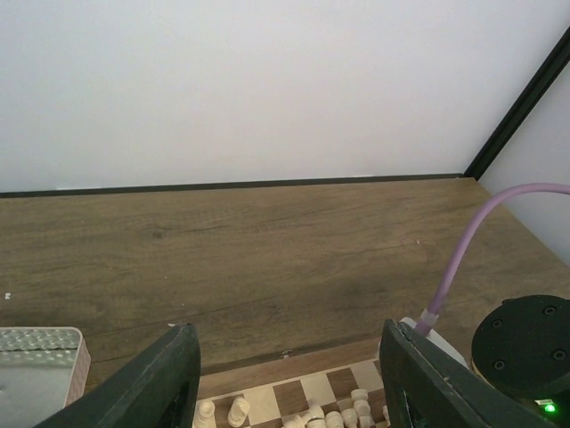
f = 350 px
### does point (404, 70) sit closer to the lens than point (516, 320) does
Return a boolean.
False

### What is the distance between the camera and point (276, 349)?
410 mm

### If you measured straight from point (404, 70) to point (276, 349) with a ruler, what would you get?
504 mm

### How far is point (535, 131) from me, looking through this camera?
761 mm

### Does the gap between the lens and point (393, 206) exceed 400 mm? Return a boolean.
True

### What depth does the camera see point (514, 361) at?
170 mm

### From this vantage point, how far off is point (525, 334)?
177 mm

### Find the real distance, not the image one, between point (514, 361) and point (525, 334).
16 mm

